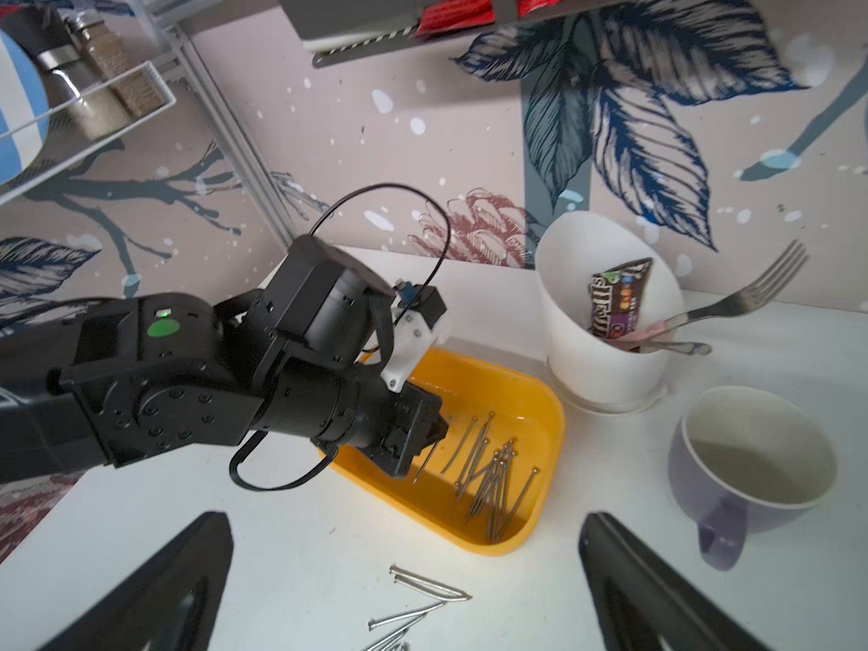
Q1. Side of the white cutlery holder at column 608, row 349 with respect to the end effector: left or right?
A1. Right.

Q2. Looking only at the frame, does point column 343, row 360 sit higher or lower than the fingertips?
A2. In the frame, point column 343, row 360 appears higher than the fingertips.

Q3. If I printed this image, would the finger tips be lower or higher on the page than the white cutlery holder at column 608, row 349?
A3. In the image, the finger tips appear lower than the white cutlery holder at column 608, row 349.

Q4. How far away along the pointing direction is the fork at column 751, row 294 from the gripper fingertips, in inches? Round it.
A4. Estimated 8 in.

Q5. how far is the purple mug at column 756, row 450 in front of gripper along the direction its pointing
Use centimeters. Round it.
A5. 16 cm forward.

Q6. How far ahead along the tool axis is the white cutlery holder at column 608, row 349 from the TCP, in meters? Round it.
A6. 0.20 m or so.

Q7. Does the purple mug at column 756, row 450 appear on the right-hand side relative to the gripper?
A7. Yes

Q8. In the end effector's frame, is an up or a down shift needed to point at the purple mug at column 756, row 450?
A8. The gripper should go down.

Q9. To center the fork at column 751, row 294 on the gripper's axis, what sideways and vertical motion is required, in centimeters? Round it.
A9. It's 27 cm to the right and 2 cm down.

